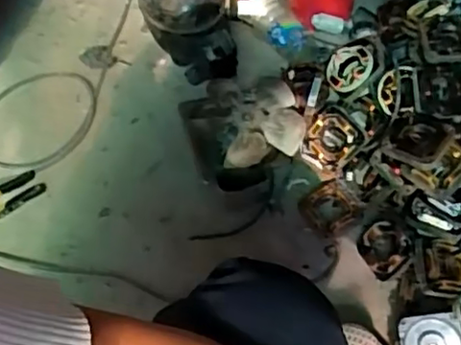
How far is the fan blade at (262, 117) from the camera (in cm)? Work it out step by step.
Edges: (229, 79), (250, 167)
Physical size ≈ 14.7 cm
Apparent size = sqrt((250 - 229)^2 + (167 - 79)^2) = 90 px
Focal length ≈ 630 px
Depth = focal length * physical size / apparent size = 630 * 14.7 / 90 = 102.9 cm
